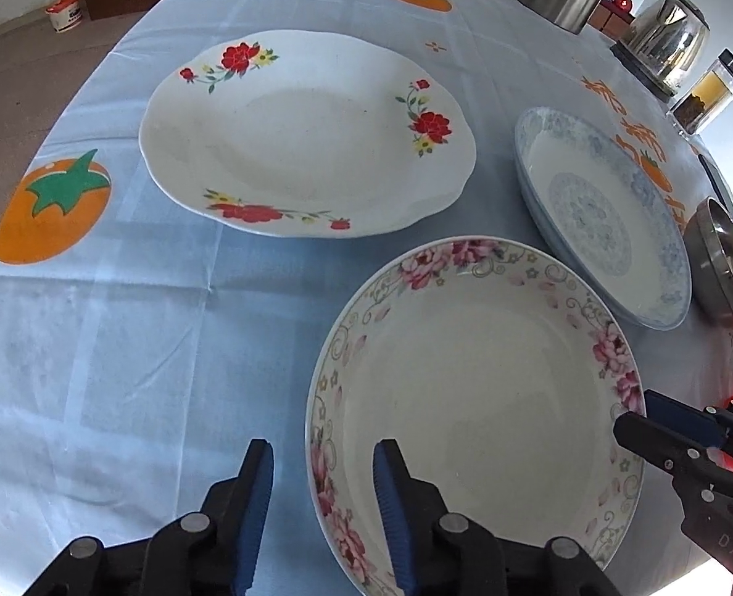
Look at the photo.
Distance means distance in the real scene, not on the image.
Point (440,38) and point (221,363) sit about 35.4 cm from each other.
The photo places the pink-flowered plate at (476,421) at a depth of 16.2 cm.
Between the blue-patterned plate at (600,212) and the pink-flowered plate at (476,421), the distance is 19.5 cm.
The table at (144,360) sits 14.2 cm from the camera.
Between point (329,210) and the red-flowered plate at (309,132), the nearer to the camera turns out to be point (329,210).
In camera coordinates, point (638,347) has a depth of 21.0 cm.
